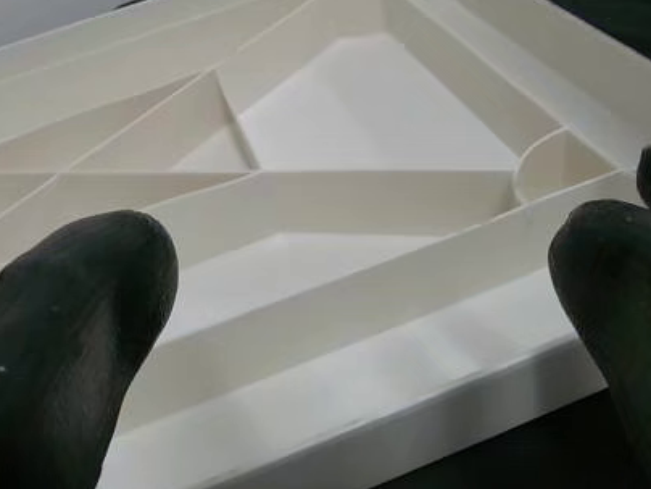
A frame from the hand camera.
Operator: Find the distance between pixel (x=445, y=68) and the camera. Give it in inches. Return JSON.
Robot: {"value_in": 11.8}
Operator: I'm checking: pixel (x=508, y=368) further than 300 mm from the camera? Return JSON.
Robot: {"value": false}
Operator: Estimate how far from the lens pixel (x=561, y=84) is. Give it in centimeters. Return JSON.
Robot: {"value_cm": 28.1}
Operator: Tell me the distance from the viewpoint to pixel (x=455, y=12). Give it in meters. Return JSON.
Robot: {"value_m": 0.363}
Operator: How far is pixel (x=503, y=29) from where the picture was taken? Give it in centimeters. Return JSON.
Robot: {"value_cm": 32.9}
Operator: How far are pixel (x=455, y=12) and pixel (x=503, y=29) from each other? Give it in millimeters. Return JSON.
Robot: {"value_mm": 44}
